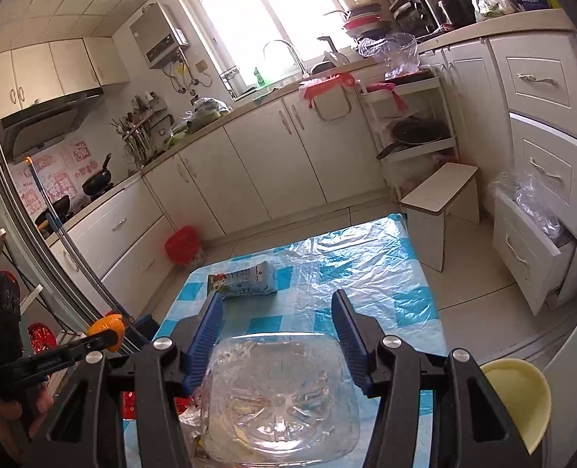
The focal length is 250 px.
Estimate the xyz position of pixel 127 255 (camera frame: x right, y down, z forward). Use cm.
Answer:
(-98.2, 12.8, 125.7)

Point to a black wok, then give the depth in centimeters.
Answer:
(95, 183), 129.9 centimeters

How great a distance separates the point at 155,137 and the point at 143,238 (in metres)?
0.902

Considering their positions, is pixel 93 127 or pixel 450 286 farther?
pixel 93 127

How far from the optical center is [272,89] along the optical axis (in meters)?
1.546

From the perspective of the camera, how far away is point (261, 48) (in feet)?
4.757

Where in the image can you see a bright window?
(260, 14)

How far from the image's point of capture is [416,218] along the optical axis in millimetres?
777

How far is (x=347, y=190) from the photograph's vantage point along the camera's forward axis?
1352 millimetres

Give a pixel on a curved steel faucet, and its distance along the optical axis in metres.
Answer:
(297, 58), 1.353 metres

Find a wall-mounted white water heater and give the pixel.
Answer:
(159,35)

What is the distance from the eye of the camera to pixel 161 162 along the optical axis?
1.432m

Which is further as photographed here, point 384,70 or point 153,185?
point 153,185

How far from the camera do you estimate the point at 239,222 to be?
160.6 cm

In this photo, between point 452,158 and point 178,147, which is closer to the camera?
point 452,158

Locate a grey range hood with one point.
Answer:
(43, 123)

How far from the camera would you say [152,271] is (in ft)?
4.648

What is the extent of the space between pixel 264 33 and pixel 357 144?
46.78 inches

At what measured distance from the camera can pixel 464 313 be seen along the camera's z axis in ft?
1.936

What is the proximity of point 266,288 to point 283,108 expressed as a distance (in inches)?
41.91

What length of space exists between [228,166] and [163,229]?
0.685 meters

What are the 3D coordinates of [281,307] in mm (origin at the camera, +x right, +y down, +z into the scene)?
(-10, 117, 374)
